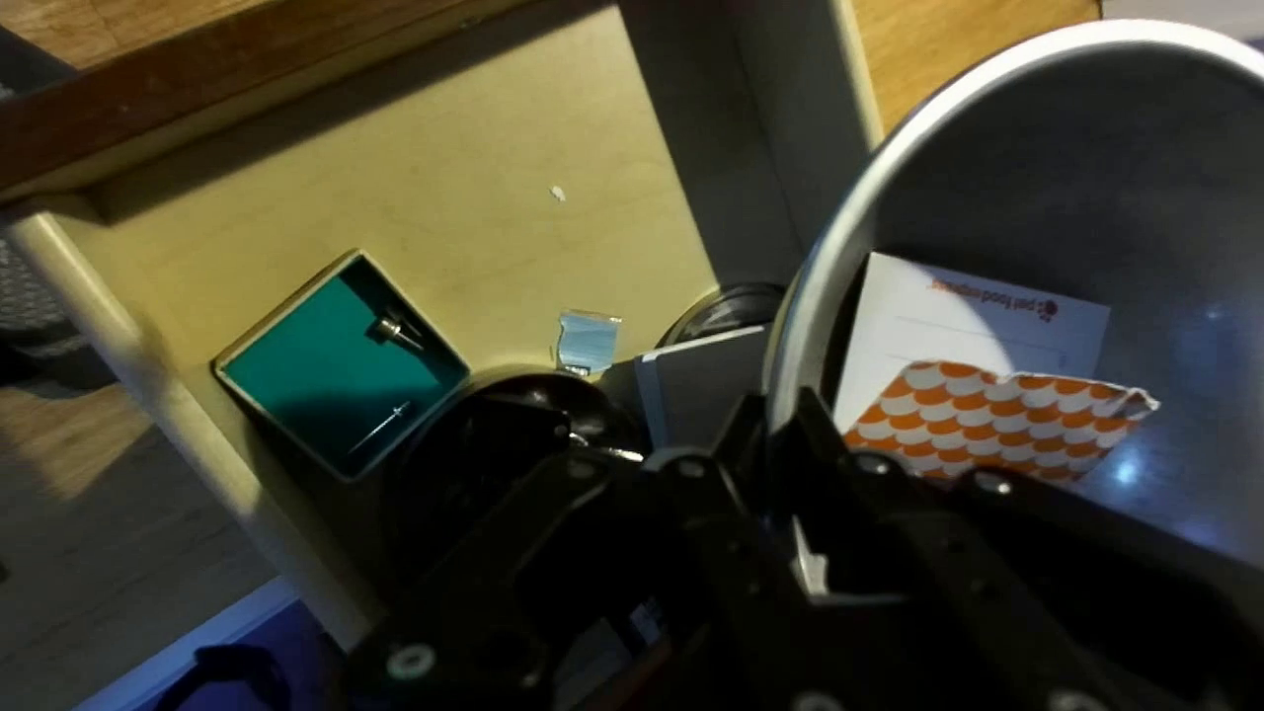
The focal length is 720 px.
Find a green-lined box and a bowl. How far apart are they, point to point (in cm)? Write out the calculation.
Green-lined box: pixel (326, 365), depth ≈ 29.1 cm
Bowl: pixel (1078, 188), depth ≈ 18.7 cm
Difference in the image plane ≈ 24.3 cm
Depth difference = 29.1 − 18.7 = 10.4 cm
Total distance = √(difference in the image plane² + depth difference²) = √(24.3² + 10.4²) = 26.4 cm
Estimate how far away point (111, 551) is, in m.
1.08
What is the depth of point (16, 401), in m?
0.99
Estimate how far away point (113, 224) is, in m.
0.26
